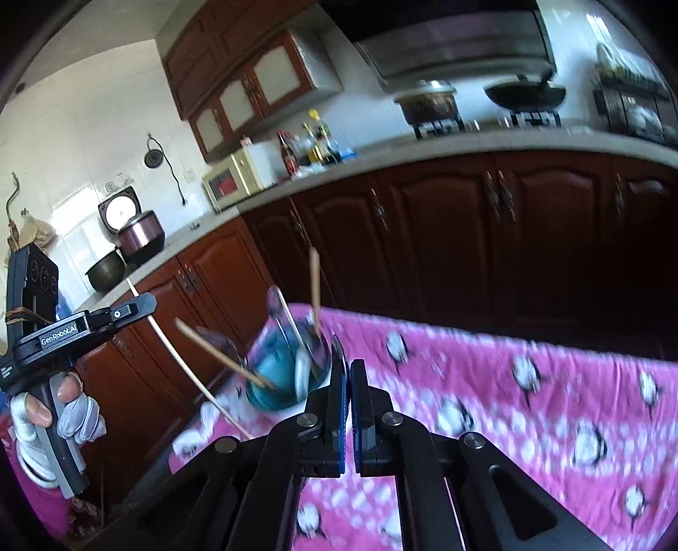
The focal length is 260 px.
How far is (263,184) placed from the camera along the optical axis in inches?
53.20

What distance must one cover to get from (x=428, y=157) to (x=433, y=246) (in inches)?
12.40

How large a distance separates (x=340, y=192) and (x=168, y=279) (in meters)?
0.835

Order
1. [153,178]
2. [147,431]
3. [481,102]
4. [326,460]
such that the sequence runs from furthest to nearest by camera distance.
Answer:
[153,178] → [147,431] → [481,102] → [326,460]

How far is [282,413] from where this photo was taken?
0.265 m

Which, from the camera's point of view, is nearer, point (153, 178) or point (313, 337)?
point (313, 337)

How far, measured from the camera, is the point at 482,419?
10.53 inches

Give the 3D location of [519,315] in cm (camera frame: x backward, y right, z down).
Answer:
(-83.5, 67.8, 5.5)

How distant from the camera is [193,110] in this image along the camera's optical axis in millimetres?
1226

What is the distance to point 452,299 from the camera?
962 mm

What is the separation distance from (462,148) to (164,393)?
1515 millimetres

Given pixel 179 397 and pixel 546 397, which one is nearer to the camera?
pixel 546 397

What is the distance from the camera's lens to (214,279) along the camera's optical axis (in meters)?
1.180

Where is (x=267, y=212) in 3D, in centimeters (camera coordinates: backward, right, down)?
(-116.7, -35.8, -42.3)

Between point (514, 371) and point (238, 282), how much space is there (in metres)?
1.289

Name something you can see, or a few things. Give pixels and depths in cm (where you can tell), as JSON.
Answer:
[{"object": "pink penguin cloth", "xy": [530, 407], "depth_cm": 23.5}, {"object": "chopstick", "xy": [187, 369]}, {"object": "cup", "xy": [288, 377]}, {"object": "counter", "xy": [466, 144], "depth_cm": 57.9}]

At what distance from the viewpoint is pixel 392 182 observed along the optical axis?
2.603 ft

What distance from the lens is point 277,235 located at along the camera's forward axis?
1228mm
